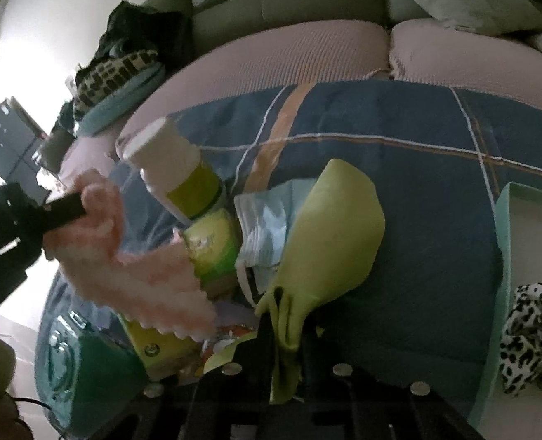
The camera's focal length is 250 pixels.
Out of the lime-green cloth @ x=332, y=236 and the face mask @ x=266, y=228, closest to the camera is the lime-green cloth.
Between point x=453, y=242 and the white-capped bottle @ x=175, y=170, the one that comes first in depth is point x=453, y=242.
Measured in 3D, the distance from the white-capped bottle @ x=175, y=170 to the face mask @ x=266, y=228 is 9.0cm.
